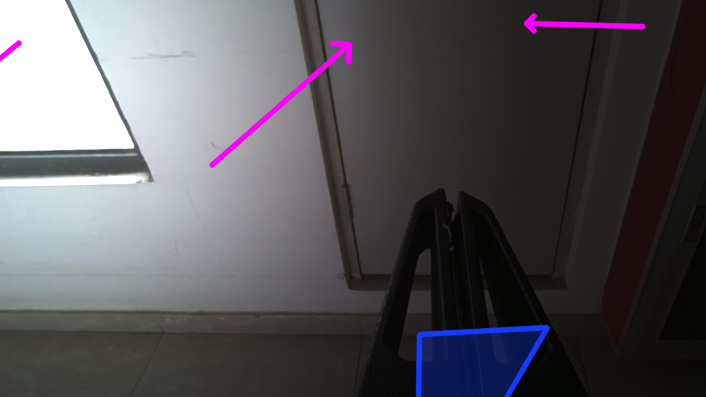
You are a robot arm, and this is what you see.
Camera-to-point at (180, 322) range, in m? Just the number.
1.54
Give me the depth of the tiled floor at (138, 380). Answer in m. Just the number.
1.45
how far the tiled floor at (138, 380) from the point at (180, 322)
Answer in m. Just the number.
0.19
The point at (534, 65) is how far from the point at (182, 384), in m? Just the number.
1.21
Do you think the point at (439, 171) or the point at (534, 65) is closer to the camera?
point at (534, 65)
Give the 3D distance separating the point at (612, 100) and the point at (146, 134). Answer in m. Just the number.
0.96
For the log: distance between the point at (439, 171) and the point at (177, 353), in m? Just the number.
0.94
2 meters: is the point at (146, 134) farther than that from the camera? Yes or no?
no
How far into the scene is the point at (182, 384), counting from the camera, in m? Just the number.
1.42
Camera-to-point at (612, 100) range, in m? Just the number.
0.93
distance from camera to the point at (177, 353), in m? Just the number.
1.50
